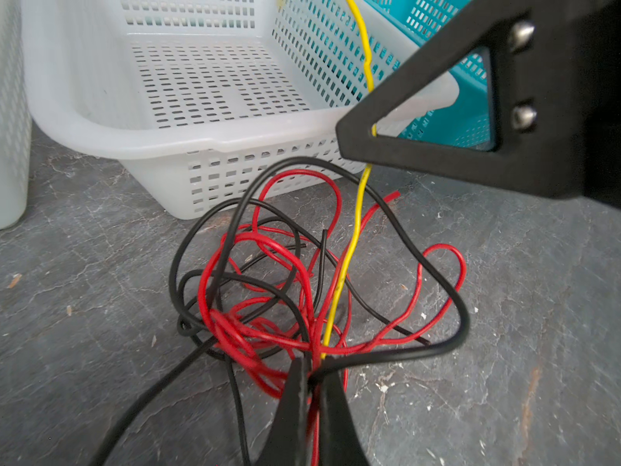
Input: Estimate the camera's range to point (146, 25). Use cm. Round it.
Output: Close to 31 cm.
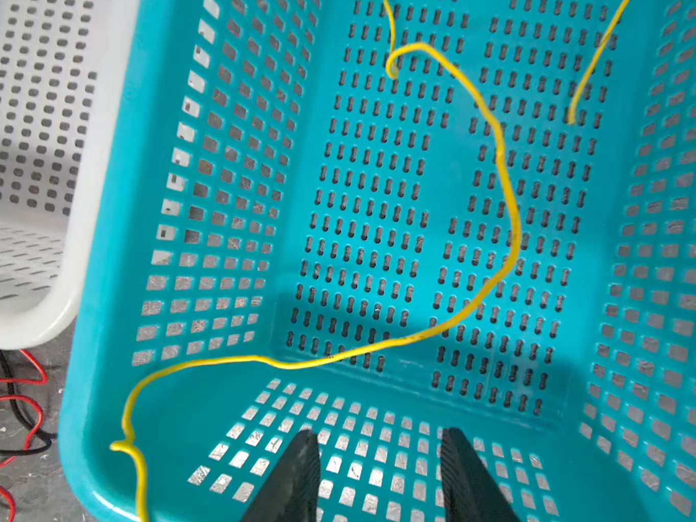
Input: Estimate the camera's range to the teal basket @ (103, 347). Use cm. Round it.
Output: Close to 15 cm.
